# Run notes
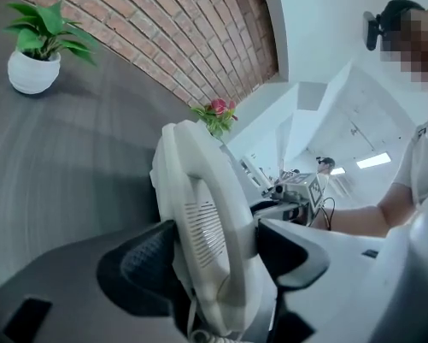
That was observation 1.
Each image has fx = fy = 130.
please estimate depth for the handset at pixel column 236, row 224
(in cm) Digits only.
9.8

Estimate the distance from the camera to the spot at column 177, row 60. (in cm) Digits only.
44.7

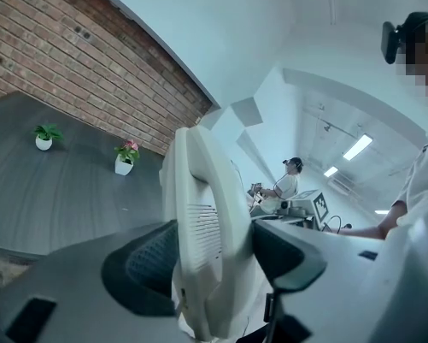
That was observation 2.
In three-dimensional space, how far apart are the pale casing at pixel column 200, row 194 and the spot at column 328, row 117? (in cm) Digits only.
327.8

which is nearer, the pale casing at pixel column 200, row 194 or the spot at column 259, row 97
pale casing at pixel column 200, row 194

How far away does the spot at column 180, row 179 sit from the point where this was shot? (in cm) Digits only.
9.9

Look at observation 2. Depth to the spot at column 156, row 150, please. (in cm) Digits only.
104.9

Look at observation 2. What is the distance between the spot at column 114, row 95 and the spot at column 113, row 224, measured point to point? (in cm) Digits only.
76.4

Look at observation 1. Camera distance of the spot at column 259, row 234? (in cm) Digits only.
10.6

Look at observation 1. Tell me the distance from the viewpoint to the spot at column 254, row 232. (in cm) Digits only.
10.5

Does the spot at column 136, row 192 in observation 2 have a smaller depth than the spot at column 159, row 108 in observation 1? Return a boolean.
False

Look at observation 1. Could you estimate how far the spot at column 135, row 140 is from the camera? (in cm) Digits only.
17.4

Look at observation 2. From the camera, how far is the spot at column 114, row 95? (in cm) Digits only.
60.9

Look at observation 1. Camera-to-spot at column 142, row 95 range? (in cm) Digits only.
28.3

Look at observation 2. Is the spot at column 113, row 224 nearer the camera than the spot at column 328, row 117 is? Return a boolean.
True

